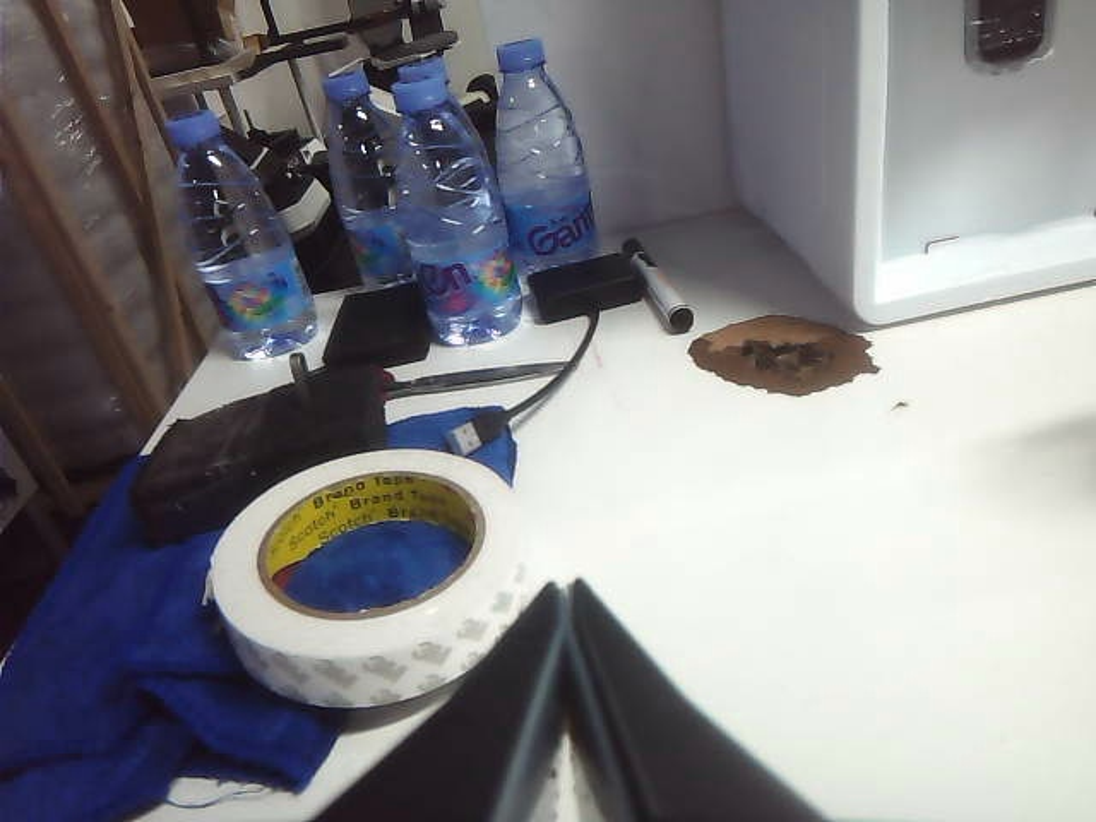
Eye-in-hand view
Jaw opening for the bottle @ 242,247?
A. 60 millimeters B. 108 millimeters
A. 60 millimeters

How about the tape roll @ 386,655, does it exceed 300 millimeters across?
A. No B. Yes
A. No

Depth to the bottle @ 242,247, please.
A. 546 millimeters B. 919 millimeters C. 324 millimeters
A. 546 millimeters

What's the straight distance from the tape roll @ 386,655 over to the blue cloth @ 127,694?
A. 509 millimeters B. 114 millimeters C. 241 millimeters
B. 114 millimeters

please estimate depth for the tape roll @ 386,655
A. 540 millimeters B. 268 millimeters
B. 268 millimeters

